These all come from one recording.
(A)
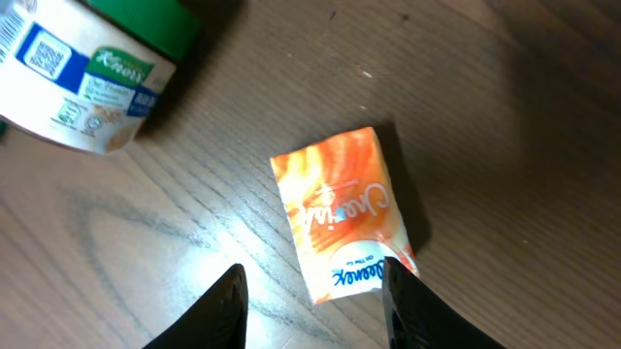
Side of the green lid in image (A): left.
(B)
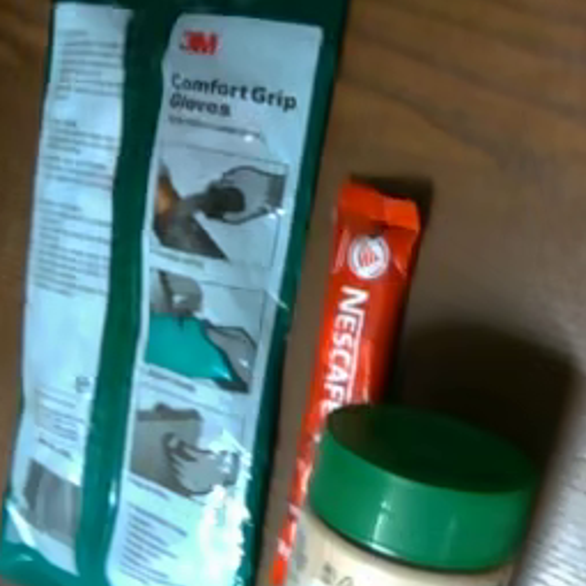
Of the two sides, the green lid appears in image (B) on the right.
